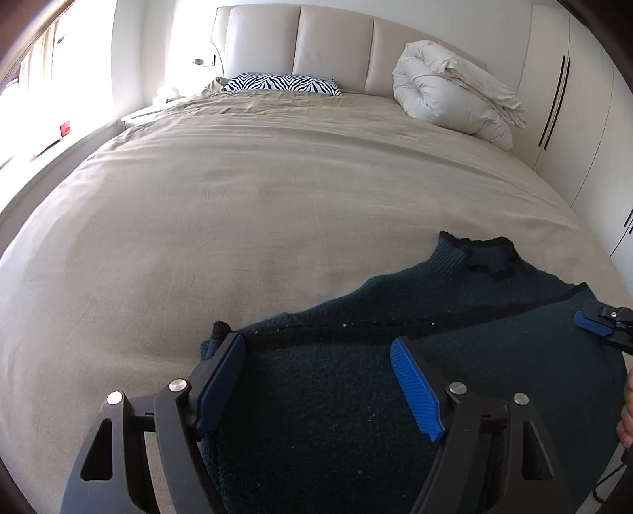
Which is closer to where the photo was taken from, the spot at pixel column 245, row 146 or the spot at pixel column 124, row 387?
A) the spot at pixel column 245, row 146
B) the spot at pixel column 124, row 387
-> B
So how far away from us is the spot at pixel column 430, row 189 in this picture?
A) 95.3 cm
B) 29.0 cm
C) 52.6 cm
-> B
Next: the spot at pixel column 235, row 303 or the spot at pixel column 419, row 195, which is closer to the camera?
A) the spot at pixel column 235, row 303
B) the spot at pixel column 419, row 195
-> A
What's the distance between the spot at pixel column 245, row 146 and the spot at pixel column 235, row 303?
A) 53.3 cm
B) 27.4 cm
C) 103.7 cm
D) 14.1 cm
-> B
From this vantage point, how far off is the spot at pixel column 401, row 369?
A) 5.5 cm
B) 10.2 cm
-> B
